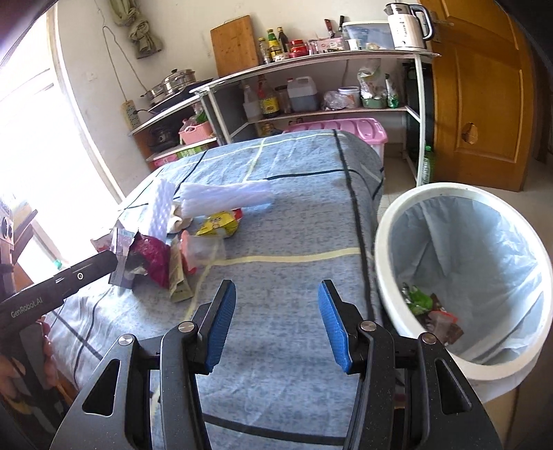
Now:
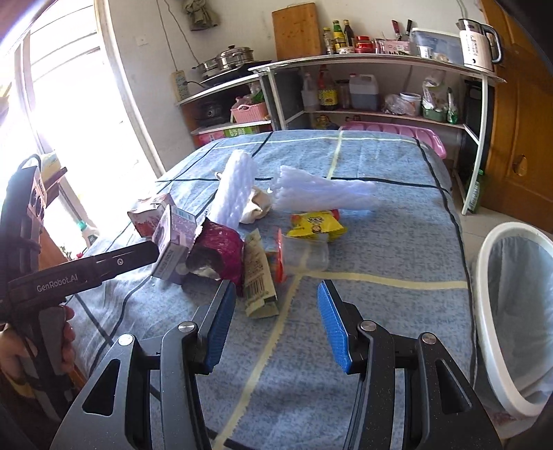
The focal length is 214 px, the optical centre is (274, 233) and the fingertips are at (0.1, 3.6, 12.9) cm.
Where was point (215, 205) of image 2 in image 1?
[146, 222]
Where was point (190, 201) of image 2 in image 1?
[139, 223]
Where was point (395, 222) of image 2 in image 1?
[289, 208]
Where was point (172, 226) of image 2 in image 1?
[117, 243]
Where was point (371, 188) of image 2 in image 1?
[264, 184]
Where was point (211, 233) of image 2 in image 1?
[139, 242]
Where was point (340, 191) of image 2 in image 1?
[234, 193]
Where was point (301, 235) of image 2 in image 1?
[203, 233]
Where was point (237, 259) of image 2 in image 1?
[160, 259]
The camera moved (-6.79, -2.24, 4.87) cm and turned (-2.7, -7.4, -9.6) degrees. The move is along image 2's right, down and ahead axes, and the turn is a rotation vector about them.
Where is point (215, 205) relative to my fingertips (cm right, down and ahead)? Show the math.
Same point in image 1: (146, 222)
Lens distortion: too large to triangulate
Depth by eye ≈ 20.3 cm
Right of the camera ≈ -5.9 cm
Down from the camera ≈ -2.8 cm
From the fingertips = (right, down, depth) − fingertips = (-5.9, -2.8, 20.3) − (0.1, 3.6, 12.9) = (-6.0, -6.4, 7.4) cm
Is that point where the fingertips would close? no
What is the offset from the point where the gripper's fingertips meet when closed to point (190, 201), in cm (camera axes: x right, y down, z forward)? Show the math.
Same point in image 1: (139, 223)
Lens distortion: too large to triangulate
Depth by eye ≈ 32.4 cm
Right of the camera ≈ -13.6 cm
Down from the camera ≈ -5.0 cm
From the fingertips = (right, down, depth) − fingertips = (-13.6, -5.0, 32.4) − (0.1, 3.6, 12.9) = (-13.7, -8.6, 19.5) cm
Is that point where the fingertips would close? no
